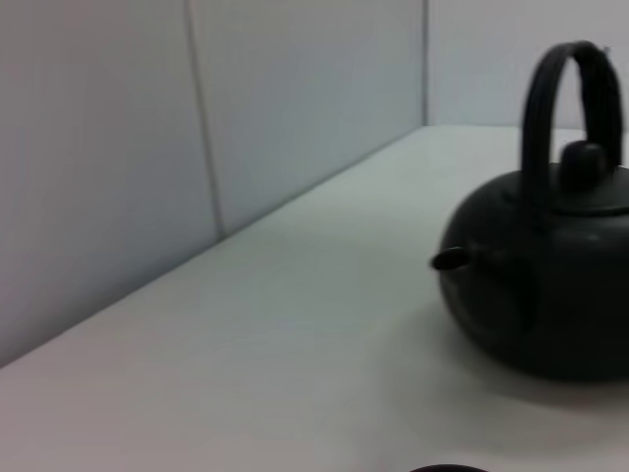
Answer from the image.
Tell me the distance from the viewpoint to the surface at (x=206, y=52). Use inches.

18 in

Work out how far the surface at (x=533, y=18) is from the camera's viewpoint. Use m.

0.66 m

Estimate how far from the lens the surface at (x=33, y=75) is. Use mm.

353 mm

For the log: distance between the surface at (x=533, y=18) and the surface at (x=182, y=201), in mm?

452 mm

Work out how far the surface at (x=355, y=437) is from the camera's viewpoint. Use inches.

11 in

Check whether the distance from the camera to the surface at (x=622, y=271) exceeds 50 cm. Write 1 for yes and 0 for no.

0

